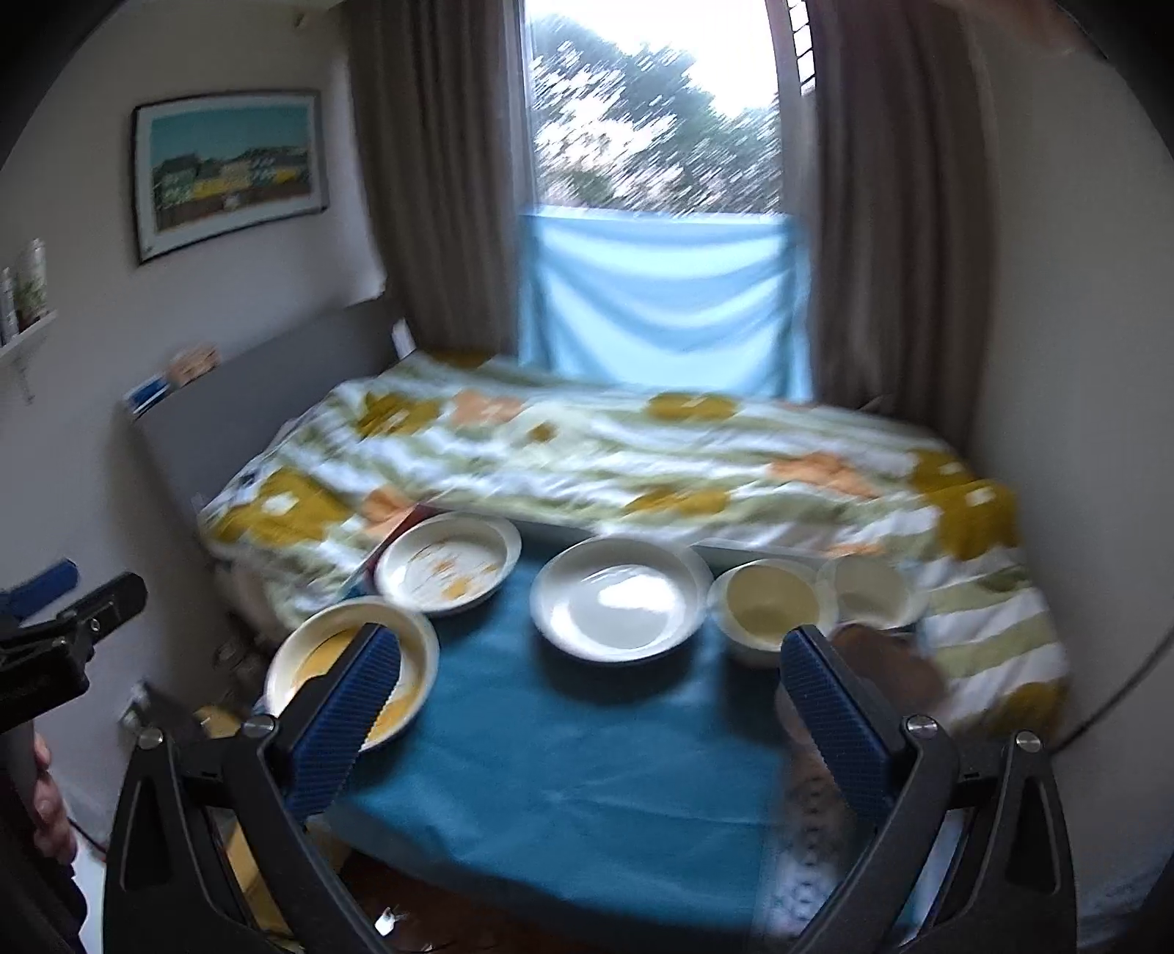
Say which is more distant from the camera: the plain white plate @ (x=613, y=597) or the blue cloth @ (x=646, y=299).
the blue cloth

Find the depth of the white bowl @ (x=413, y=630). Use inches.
approx. 16.7 inches

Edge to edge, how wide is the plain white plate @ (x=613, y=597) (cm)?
approx. 18.0 centimetres

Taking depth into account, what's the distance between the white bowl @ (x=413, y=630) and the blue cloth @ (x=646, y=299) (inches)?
approx. 56.7 inches

